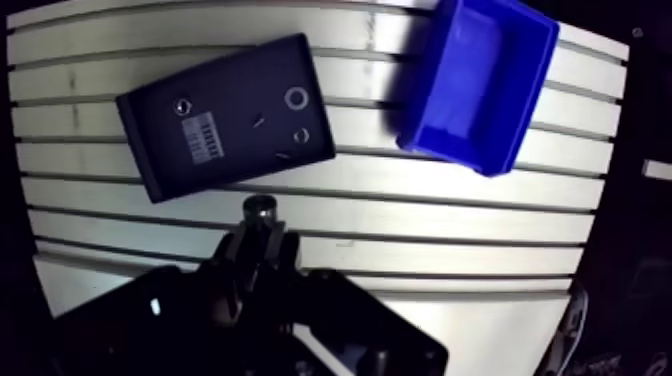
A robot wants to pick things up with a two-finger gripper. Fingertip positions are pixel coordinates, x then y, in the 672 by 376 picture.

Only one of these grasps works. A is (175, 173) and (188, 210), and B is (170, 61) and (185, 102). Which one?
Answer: A

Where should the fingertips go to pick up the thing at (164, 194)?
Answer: [[126, 153], [163, 133]]

